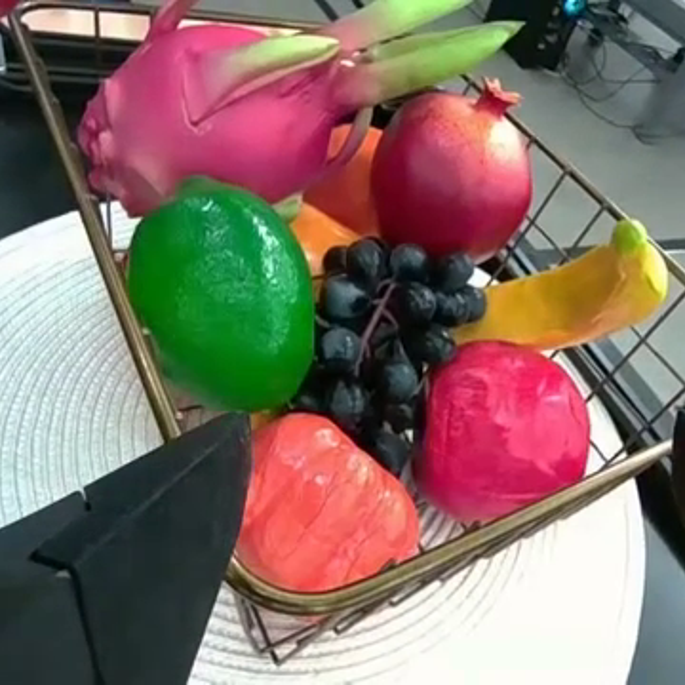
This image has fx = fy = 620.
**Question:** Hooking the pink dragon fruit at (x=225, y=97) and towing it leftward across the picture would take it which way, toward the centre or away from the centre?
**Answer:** away from the centre

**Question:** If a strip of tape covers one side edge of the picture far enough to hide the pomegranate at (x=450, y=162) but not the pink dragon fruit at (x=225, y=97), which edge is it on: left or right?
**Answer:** right

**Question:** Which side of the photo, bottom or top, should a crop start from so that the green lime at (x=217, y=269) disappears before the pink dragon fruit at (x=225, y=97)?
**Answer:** bottom

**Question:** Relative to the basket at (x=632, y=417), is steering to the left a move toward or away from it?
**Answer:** away from

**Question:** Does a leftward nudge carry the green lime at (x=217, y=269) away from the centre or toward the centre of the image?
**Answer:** away from the centre

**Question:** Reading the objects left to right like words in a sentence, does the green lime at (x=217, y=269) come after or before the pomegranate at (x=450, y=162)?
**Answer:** before

